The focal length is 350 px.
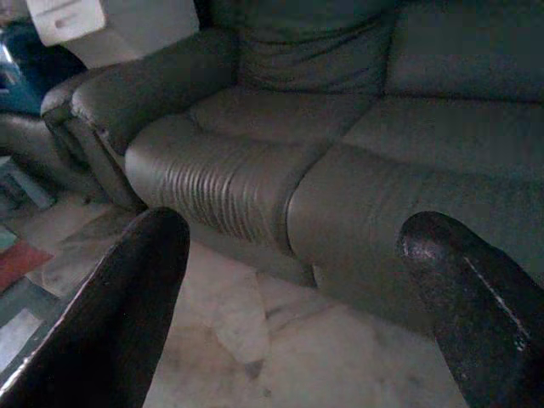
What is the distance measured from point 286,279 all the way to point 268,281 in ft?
0.288

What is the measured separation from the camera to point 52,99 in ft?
3.574

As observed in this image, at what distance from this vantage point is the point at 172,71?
1.027m

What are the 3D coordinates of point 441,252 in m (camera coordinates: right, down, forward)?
(0.041, 0.012, 0.084)

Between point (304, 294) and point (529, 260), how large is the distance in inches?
23.97

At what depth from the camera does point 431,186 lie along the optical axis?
59.1cm

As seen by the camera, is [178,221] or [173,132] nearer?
[178,221]

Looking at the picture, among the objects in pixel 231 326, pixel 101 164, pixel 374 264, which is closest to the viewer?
pixel 374 264

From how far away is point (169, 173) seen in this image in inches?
32.50

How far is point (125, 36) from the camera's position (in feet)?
3.254

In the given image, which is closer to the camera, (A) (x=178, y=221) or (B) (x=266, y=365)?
(A) (x=178, y=221)

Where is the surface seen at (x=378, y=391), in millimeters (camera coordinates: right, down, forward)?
(233, 420, 768)

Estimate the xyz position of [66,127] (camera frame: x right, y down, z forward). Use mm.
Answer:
(-687, -251, 1132)

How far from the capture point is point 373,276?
0.613m

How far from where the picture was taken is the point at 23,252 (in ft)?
2.737

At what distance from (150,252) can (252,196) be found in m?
0.621

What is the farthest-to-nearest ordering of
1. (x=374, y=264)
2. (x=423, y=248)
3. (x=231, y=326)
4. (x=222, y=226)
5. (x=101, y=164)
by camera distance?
(x=101, y=164) → (x=231, y=326) → (x=222, y=226) → (x=374, y=264) → (x=423, y=248)

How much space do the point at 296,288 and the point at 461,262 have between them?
95.6 centimetres

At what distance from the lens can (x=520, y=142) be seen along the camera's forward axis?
649 mm

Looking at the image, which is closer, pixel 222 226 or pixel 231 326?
pixel 222 226

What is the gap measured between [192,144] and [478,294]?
844 millimetres

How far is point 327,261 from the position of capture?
2.164 feet
